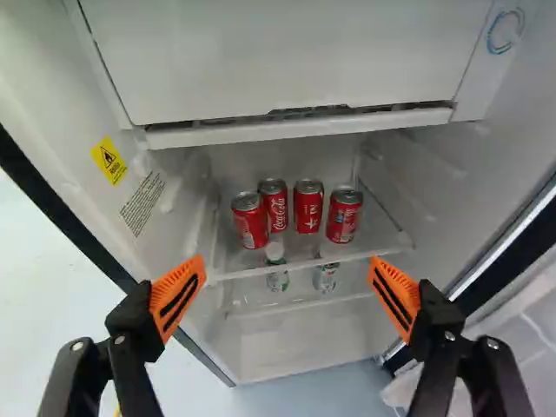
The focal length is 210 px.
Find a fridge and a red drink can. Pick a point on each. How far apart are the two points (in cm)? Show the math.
Fridge: pixel (148, 110), depth ~ 18.1 cm
Red drink can: pixel (249, 213), depth ~ 34.5 cm
Offset in the image plane ~ 10.7 cm
Depth offset = 34.5 - 18.1 = 16.4 cm
Total distance = sqrt(offset in the image plane**2 + depth offset**2) = sqrt(10.7**2 + 16.4**2) = 19.6 cm
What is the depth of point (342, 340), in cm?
61.0
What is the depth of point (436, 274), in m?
0.358
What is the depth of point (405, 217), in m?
0.416
